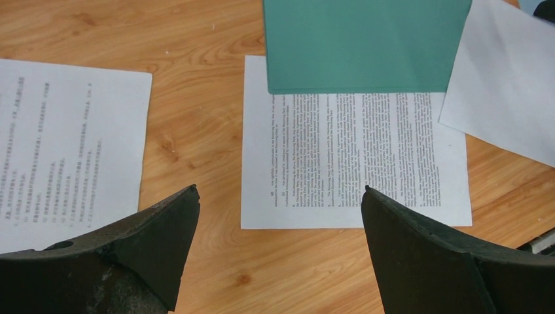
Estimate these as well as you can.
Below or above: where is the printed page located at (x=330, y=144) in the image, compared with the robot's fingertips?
above

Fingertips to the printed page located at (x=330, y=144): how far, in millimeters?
212

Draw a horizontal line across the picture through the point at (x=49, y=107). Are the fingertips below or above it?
below

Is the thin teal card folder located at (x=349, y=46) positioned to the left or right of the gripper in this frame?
right

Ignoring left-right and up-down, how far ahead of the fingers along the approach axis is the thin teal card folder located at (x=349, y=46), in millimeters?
266

